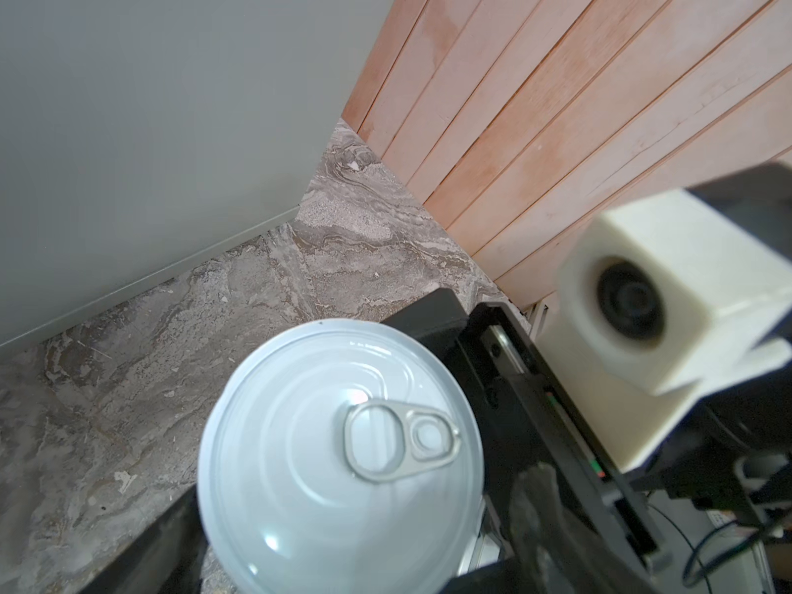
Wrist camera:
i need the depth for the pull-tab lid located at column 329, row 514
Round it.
About 8 centimeters
